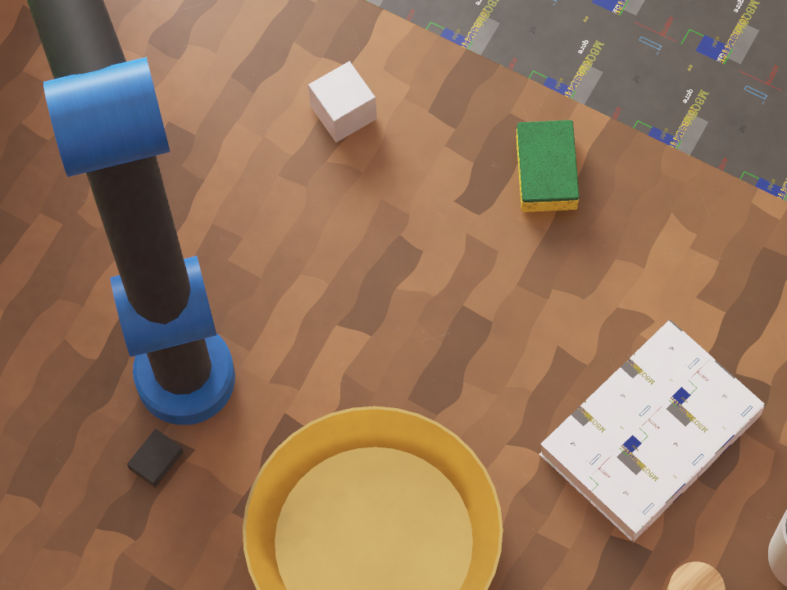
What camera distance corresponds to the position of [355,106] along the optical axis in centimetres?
220.6

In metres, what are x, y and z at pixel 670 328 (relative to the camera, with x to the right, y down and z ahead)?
(0.265, 0.032, 2.129)

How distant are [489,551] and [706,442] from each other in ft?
0.756

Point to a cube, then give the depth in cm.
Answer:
[343,102], 220.8 cm

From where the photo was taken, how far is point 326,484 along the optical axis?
2.106 m

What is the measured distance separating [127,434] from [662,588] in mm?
529

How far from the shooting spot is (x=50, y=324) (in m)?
2.177

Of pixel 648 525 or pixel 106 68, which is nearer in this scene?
pixel 106 68

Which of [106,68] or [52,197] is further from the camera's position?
[52,197]

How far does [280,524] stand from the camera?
82.36 inches

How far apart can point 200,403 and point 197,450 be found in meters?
0.050

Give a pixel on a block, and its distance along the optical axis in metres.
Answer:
(155, 458), 2.106 metres

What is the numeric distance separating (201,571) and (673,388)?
1.567 ft

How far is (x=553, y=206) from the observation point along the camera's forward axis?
220.2 centimetres

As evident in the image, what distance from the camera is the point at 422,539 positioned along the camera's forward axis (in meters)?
2.084

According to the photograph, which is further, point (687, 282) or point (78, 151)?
point (687, 282)

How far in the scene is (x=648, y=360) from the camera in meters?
2.117

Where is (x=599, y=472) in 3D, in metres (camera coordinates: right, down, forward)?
(0.193, 0.166, 2.077)

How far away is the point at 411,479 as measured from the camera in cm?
210.6
